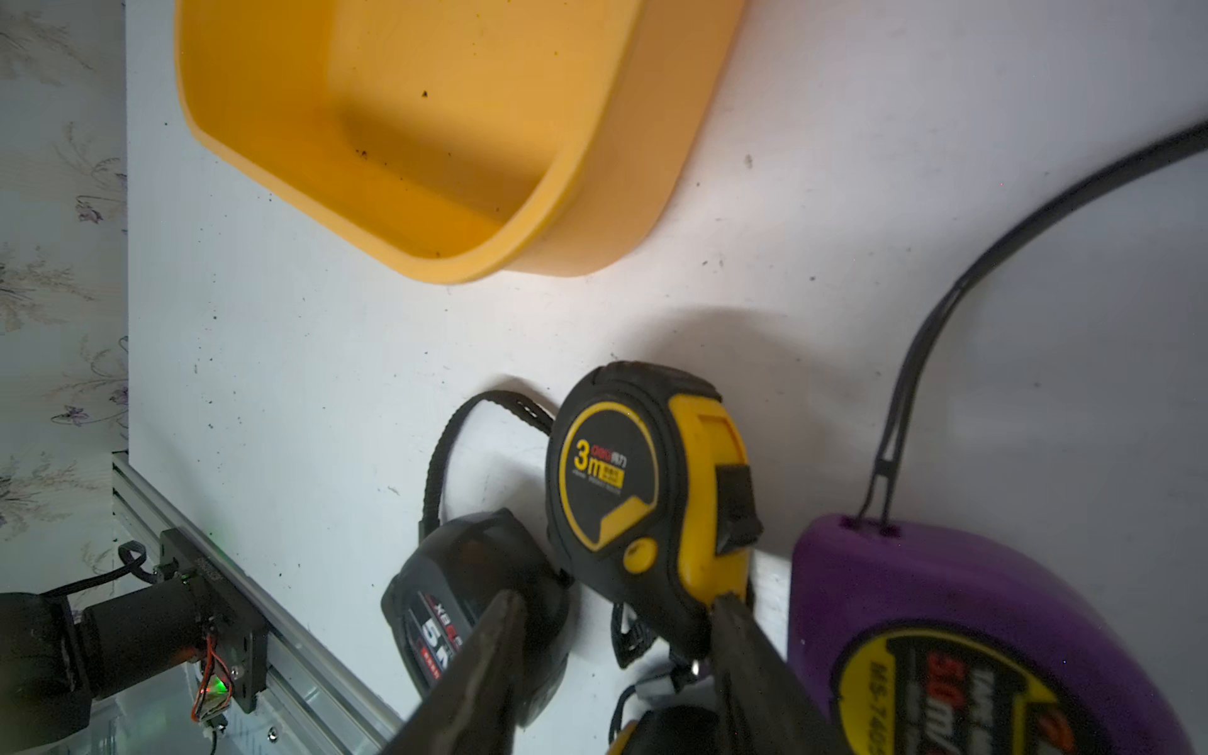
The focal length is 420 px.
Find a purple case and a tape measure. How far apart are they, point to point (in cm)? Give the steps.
Purple case: pixel (950, 648), depth ~ 8.2 cm
Tape measure: pixel (656, 528), depth ~ 10.3 cm
Difference across the image ~ 5.6 cm
Depth difference = 10.3 - 8.2 = 2.1 cm
Straight-line distance = sqrt(difference across the image**2 + depth difference**2) = sqrt(5.6**2 + 2.1**2) = 6.0 cm
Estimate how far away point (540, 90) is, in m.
0.163
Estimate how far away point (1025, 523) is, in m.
0.100
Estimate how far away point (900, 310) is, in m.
0.110
